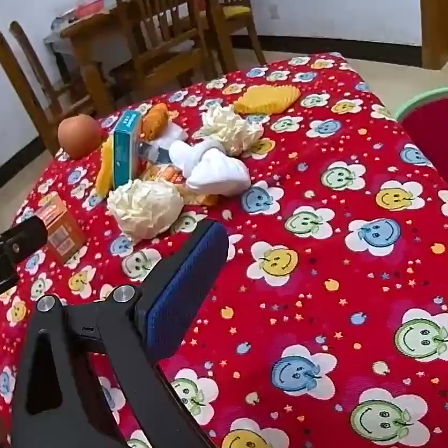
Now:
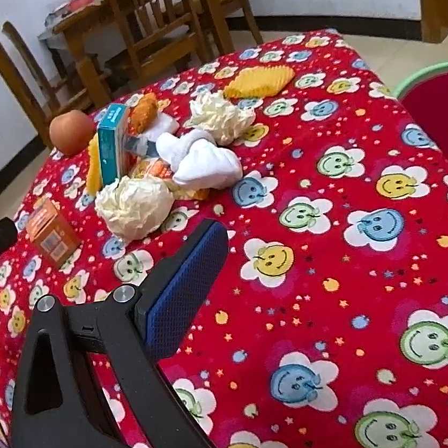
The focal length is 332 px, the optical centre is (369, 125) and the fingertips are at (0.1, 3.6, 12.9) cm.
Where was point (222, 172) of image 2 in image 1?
[233, 179]
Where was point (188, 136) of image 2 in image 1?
[201, 145]
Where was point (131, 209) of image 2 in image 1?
[143, 209]
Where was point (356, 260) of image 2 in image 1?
[356, 263]
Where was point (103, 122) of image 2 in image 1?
[119, 127]
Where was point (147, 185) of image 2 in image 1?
[159, 188]
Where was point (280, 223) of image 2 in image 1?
[285, 228]
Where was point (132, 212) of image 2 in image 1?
[144, 212]
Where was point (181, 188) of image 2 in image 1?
[192, 193]
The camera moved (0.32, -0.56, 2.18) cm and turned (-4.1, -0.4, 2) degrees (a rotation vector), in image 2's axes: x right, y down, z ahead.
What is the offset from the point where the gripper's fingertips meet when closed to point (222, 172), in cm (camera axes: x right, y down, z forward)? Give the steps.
In image 1: (233, 179)
Lens distortion: noticeable, but triangulation still works here
With the camera's turn undone = (233, 179) rotated by (4.1, 0.4, -2) degrees = (239, 159)
Disparity in x = 239 − 222 = 17 px
Pixels from centre = 239 − 369 = -130 px
Depth = (focal length × move right − pixels from centre × move ahead) ÷ disparity = (332 × 0.32 − (-130) × 2.18) ÷ 17 = (106.24 − (-283.4)) ÷ 17 = 389.64 ÷ 17 = 22.9 cm
Right of the camera ≈ -11.0 cm
Down from the camera ≈ 3.5 cm
From the fingertips = (right, down, depth) − fingertips = (-11.0, 3.5, 22.9) − (0.1, 3.6, 12.9) = (-11.1, -0.1, 10.0) cm
Between the fingers? no
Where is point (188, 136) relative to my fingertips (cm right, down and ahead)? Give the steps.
In image 1: (201, 145)
Lens distortion: too large to triangulate
Depth ≈ 23.4 cm
Right of the camera ≈ -14.3 cm
Down from the camera ≈ 0.9 cm
From the fingertips = (right, down, depth) − fingertips = (-14.3, 0.9, 23.4) − (0.1, 3.6, 12.9) = (-14.4, -2.7, 10.5) cm
Between the fingers? no
